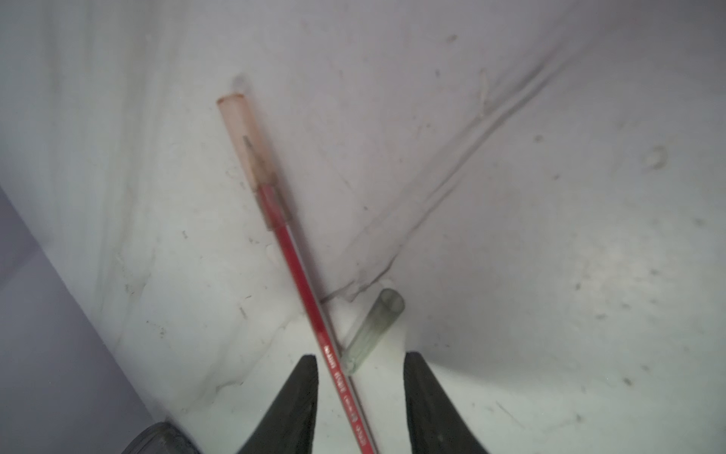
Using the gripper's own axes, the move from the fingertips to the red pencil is 4.4 centimetres left, 7.0 centimetres up and 3.9 centimetres forward.
